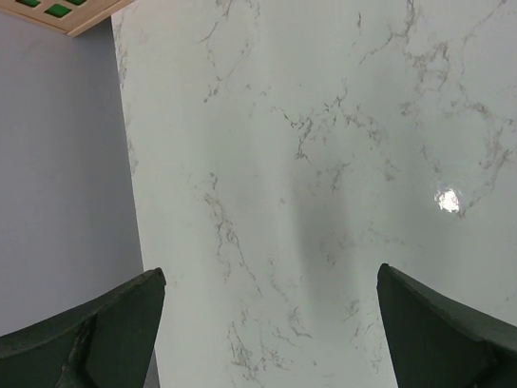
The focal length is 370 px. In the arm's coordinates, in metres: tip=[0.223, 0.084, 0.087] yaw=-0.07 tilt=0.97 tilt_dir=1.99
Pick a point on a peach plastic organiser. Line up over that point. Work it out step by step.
Peach plastic organiser: pixel (66, 16)
Spot straight below the gripper: (346, 254)
Error right in the picture ≈ -0.237 m
Error up in the picture ≈ 0.187 m
Picture right, in the arm's axes = (cos(yaw), sin(yaw)) = (cos(-0.07), sin(-0.07)) = (0.998, -0.070)
Picture up, in the arm's axes = (-sin(yaw), cos(yaw)) = (0.070, 0.998)
Move = error right × picture right + error up × picture up = -0.237 × (0.998, -0.070) + 0.187 × (0.070, 0.998) = (-0.223, 0.203) m
Target = tip + move = (0.223, 0.084) + (-0.223, 0.203) = (0.000, 0.287) m
Distance to move = √((-0.223)² + 0.203²) = 0.302 m
Already lined up (within 0.02 m)? 0.302 ≥ 0.02, so no
